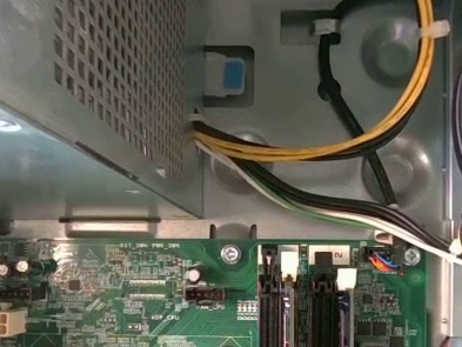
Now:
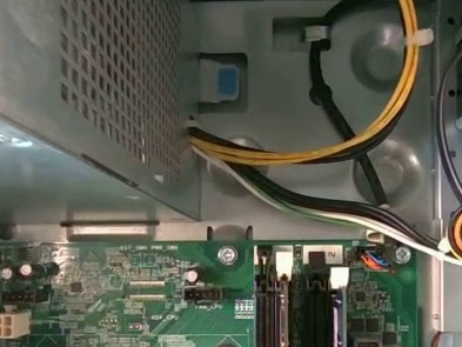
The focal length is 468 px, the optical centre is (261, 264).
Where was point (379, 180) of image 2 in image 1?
[388, 179]
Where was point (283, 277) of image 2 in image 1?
[288, 277]
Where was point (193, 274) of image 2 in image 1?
[195, 273]
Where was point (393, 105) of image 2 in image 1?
[405, 100]
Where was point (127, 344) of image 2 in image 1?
[126, 344]
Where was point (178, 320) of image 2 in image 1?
[178, 321]
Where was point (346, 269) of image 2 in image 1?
[353, 271]
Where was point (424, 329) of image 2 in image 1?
[433, 334]
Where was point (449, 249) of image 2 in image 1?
[461, 252]
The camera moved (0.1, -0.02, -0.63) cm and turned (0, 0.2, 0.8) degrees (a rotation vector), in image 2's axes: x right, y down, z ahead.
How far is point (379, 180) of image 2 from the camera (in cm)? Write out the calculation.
Match in image 1: (388, 179)
Lens distortion: small
With the camera's turn undone = (388, 179) rotated by (0, -0.2, -0.8) degrees = (385, 177)
Shift in x = 385 - 379 = 6 px, too small to triangulate
Estimated depth: about 20.5 cm
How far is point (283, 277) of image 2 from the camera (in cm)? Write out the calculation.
Match in image 1: (288, 277)
Lens distortion: small
With the camera's turn undone = (288, 277) rotated by (0, -0.2, -0.8) degrees = (287, 277)
Shift in x = 287 - 283 = 4 px, too small to triangulate
Estimated depth: about 17.7 cm
